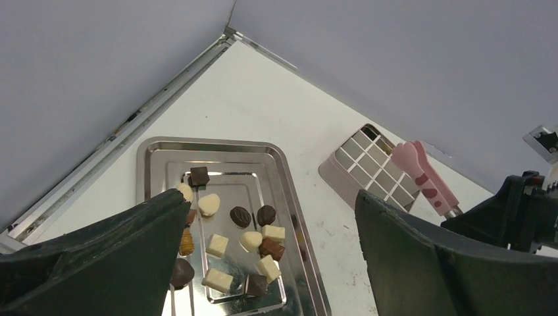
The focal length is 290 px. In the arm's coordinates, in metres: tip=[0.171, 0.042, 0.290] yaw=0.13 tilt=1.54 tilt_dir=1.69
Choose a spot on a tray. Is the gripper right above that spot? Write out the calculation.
Tray: pixel (251, 181)
Going straight down, the gripper lands at: (185, 300)
Error right in the picture ≈ 0.073 m
Error up in the picture ≈ 0.198 m
Picture right, in the arm's axes = (cos(yaw), sin(yaw)) = (cos(0.13), sin(0.13)) = (0.992, 0.130)
Picture up, in the arm's axes = (-sin(yaw), cos(yaw)) = (-0.130, 0.992)
Move = error right · picture right + error up · picture up = 0.073 · (0.992, 0.130) + 0.198 · (-0.130, 0.992) = (0.047, 0.206) m
Goal = tip + move = (0.171, 0.042) + (0.047, 0.206) = (0.218, 0.248) m
Distance to move = √(0.047² + 0.206²) = 0.211 m
Lined up (within 0.02 m)? 0.211 ≥ 0.02, so no
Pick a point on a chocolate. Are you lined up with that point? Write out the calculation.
Chocolate: pixel (241, 217)
Going straight down, the gripper lands at: (185, 300)
Error right in the picture ≈ 0.058 m
Error up in the picture ≈ 0.120 m
Picture right, in the arm's axes = (cos(yaw), sin(yaw)) = (cos(0.13), sin(0.13)) = (0.992, 0.130)
Picture up, in the arm's axes = (-sin(yaw), cos(yaw)) = (-0.130, 0.992)
Move = error right · picture right + error up · picture up = 0.058 · (0.992, 0.130) + 0.120 · (-0.130, 0.992) = (0.042, 0.127) m
Goal = tip + move = (0.171, 0.042) + (0.042, 0.127) = (0.213, 0.169) m
Distance to move = √(0.042² + 0.127²) = 0.134 m
Lined up (within 0.02 m)? 0.134 ≥ 0.02, so no
